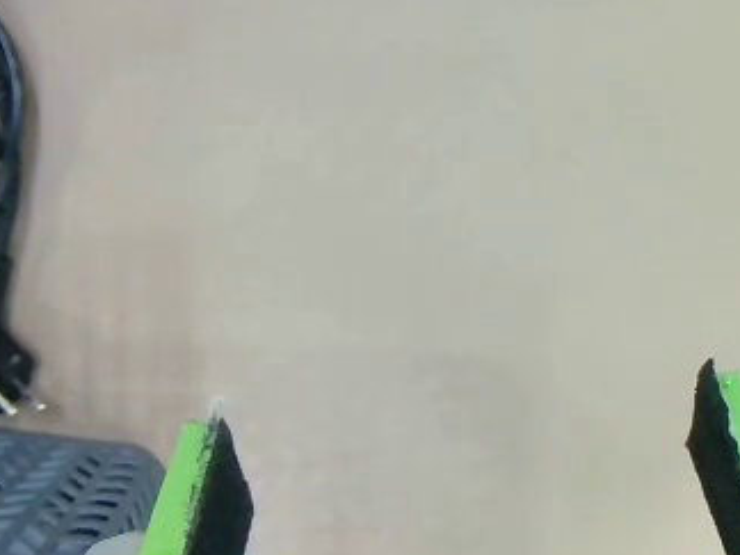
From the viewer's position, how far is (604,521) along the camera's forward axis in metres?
0.360

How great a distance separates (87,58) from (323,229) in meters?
0.122

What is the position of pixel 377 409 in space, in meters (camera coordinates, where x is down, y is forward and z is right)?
(0.056, 0.351, 0.003)

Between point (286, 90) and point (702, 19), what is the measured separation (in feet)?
0.561

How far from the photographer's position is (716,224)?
0.325 metres

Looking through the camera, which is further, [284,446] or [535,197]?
[284,446]

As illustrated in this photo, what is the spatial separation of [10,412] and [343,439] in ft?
0.477

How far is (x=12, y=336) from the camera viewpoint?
0.351m

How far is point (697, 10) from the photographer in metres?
0.305

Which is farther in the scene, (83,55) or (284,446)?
(284,446)

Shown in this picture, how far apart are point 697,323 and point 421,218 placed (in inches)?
5.01

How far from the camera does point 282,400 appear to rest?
1.155 feet

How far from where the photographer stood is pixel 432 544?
14.40 inches

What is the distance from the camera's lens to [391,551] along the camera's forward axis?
367 millimetres

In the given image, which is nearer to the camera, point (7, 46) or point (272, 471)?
point (7, 46)

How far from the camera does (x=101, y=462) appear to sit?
340 mm

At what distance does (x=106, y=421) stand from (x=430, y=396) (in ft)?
0.478

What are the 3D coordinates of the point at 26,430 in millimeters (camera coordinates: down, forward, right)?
(73, 363, -162)

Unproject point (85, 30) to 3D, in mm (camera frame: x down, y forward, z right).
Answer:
(-99, 320, -120)

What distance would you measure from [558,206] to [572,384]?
0.077 metres

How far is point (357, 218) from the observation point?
0.332 m
